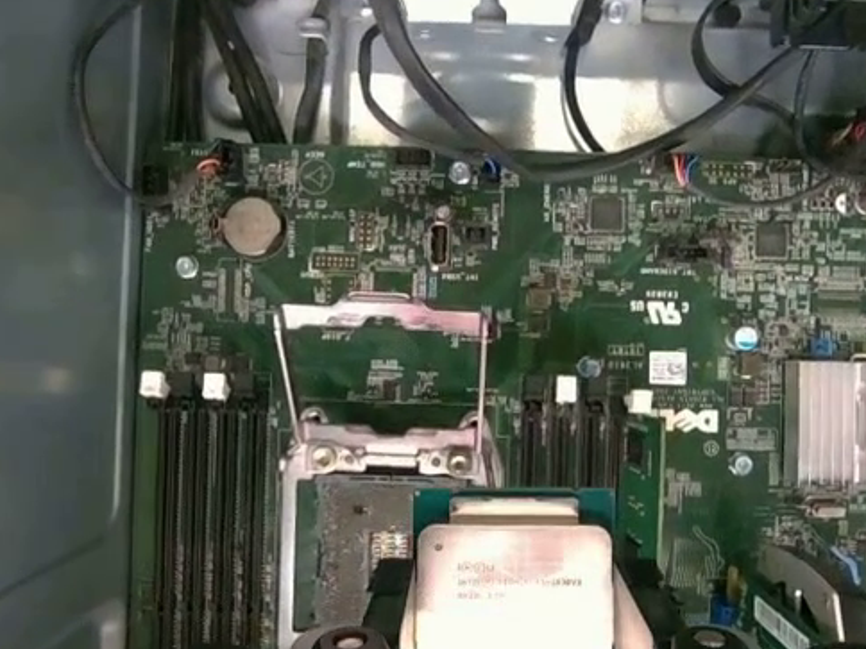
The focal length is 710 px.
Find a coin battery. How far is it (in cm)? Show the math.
Pixel: (249, 224)
Edge pixels: (230, 206), (273, 249)
Apparent span = sqrt((273 - 230)^2 + (249 - 206)^2) = 61 px
Real span ≈ 2.1 cm
Depth = focal length * real span / apparent span = 710 * 2.1 / 61 = 24.4 cm
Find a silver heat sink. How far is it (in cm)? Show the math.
Pixel: (857, 419)
Edge pixels: (856, 362), (856, 488)
Apparent span = 488 - 362 = 126 px
Real span ≈ 4.2 cm
Depth = focal length * real span / apparent span = 710 * 4.2 / 126 = 23.7 cm
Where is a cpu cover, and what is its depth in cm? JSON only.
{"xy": [385, 449], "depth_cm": 23.7}
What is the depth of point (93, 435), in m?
0.23
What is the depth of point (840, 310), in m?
0.25
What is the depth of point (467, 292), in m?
0.25
